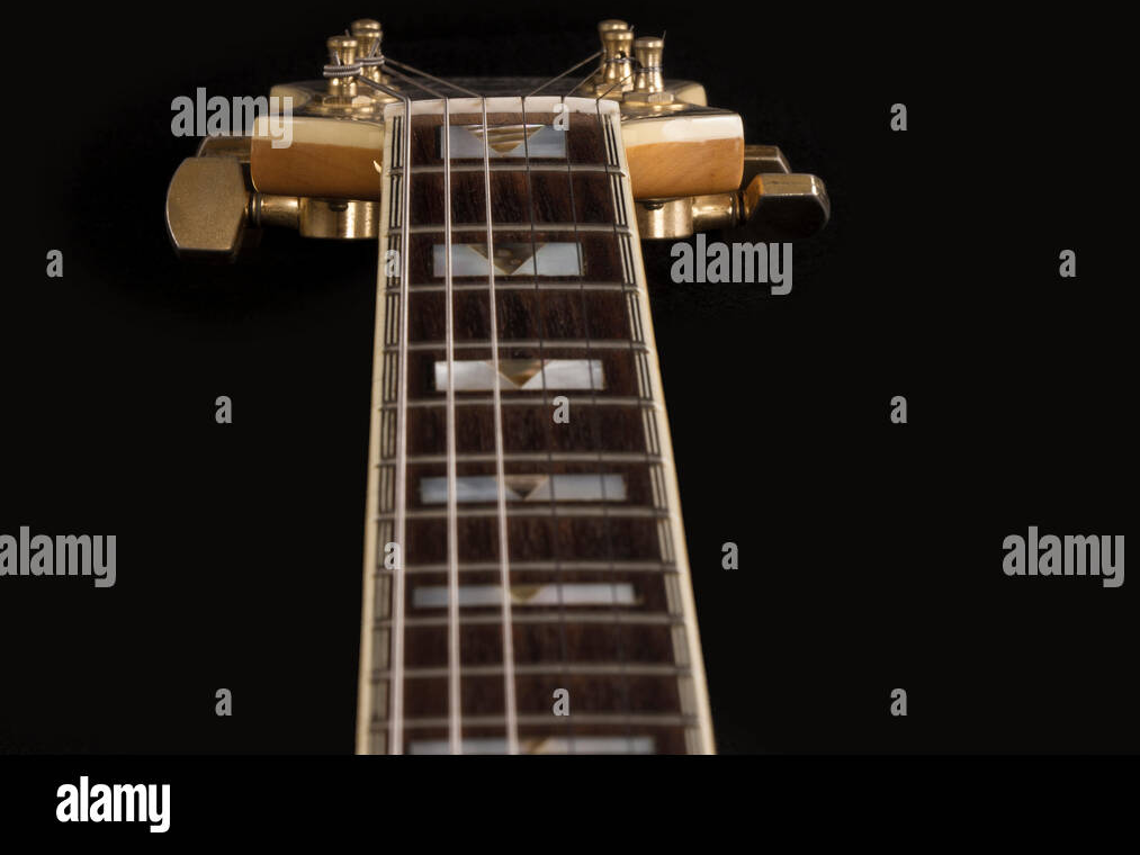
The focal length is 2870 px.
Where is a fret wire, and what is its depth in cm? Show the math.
Location: (559, 722)
Endpoints: (371, 722), (697, 719)
Size in pixels = sqrt((697 - 371)^2 + (722 - 719)^2) = 326 px
Physical size: about 4.9 cm
Distance = focal length * physical size / size in pixels = 2870 * 4.9 / 326 = 43.1 cm
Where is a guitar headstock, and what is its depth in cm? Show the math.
Location: (366, 90)
Endpoints: (179, 167), (817, 178)
Size in pixels = sqrt((817 - 179)^2 + (178 - 167)^2) = 638 px
Physical size: about 13.4 cm
Distance = focal length * physical size / size in pixels = 2870 * 13.4 / 638 = 60.3 cm
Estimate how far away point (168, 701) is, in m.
0.670
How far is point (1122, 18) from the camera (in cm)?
68.1
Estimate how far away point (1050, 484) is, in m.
0.698
